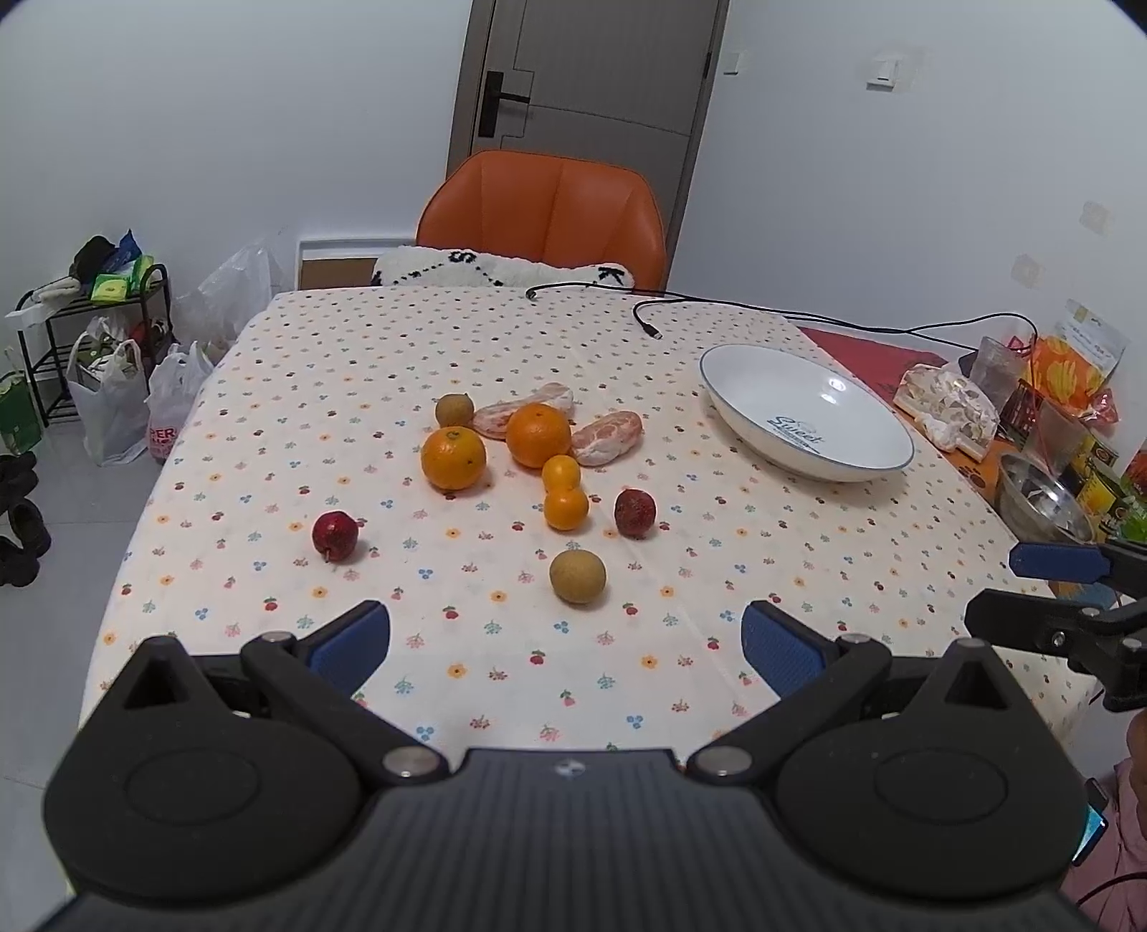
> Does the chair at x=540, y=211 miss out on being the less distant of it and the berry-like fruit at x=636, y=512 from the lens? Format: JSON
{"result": "yes"}
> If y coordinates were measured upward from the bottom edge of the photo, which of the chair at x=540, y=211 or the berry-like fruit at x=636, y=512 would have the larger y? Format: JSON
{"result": "the chair"}
